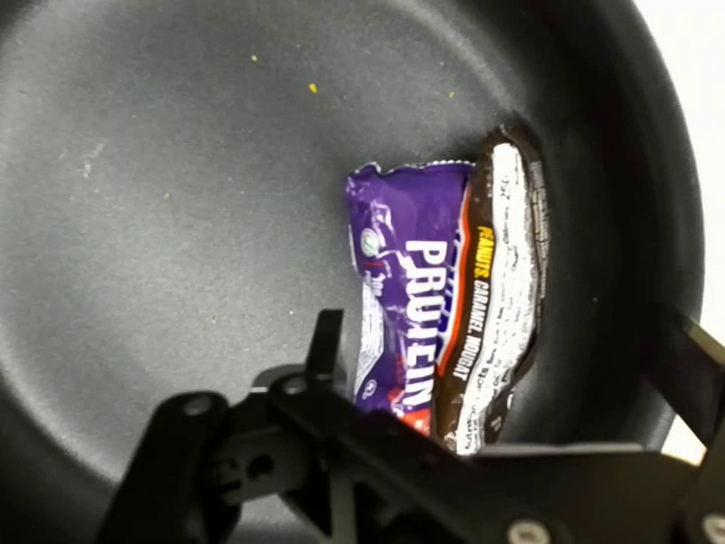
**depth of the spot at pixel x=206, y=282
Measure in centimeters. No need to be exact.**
The depth is 22 centimeters.

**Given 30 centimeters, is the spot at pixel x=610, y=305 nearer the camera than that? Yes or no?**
Yes.

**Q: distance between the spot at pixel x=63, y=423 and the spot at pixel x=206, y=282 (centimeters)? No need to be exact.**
It's about 8 centimeters.

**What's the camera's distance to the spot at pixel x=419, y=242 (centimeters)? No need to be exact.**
That's 18 centimeters.

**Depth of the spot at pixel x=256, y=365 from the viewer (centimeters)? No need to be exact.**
I'd estimate 23 centimeters.

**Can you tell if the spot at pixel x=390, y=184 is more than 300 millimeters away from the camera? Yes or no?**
No.

